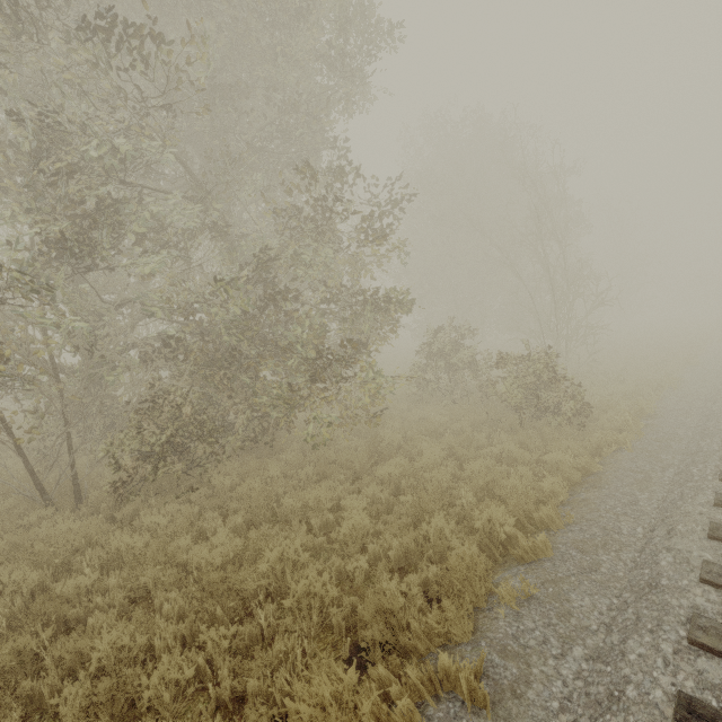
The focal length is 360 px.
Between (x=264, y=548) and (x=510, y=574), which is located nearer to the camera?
(x=510, y=574)

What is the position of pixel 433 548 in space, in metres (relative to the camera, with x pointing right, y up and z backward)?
(1.15, -2.96, -5.68)

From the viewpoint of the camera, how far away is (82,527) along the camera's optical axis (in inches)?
256

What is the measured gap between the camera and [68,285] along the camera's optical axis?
8.17 meters

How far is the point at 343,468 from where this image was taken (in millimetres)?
8117

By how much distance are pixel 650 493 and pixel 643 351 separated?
19599mm

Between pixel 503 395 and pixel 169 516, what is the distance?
8980 mm

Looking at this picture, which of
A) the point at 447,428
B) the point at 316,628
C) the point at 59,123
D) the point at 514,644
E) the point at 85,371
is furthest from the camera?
the point at 447,428

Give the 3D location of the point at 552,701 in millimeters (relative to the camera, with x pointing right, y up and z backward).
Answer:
(1556, -2768, -2938)

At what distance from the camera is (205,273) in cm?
883

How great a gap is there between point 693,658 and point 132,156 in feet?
35.0

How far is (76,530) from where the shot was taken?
19.2 ft

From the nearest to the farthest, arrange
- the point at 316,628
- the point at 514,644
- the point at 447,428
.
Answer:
the point at 514,644
the point at 316,628
the point at 447,428

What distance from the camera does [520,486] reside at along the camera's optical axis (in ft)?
21.7

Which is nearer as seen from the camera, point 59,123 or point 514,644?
point 514,644

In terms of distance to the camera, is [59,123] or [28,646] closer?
[28,646]

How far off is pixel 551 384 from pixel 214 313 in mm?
8552

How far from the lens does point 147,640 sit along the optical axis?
4047mm

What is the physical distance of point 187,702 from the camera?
3.55m

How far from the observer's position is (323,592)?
432 cm

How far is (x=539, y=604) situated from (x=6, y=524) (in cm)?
890

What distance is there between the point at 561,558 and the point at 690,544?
60.4 inches
